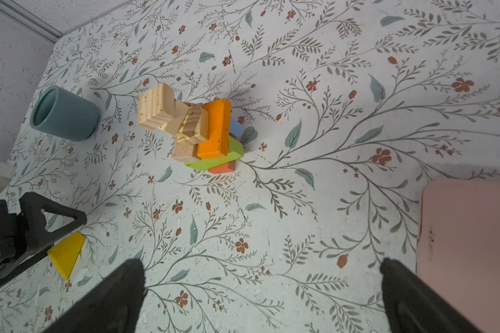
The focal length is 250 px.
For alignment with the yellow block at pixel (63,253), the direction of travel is left.
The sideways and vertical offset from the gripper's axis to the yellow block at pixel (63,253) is 289 mm left and 220 mm down.
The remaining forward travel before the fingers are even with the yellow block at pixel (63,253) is 188 mm.
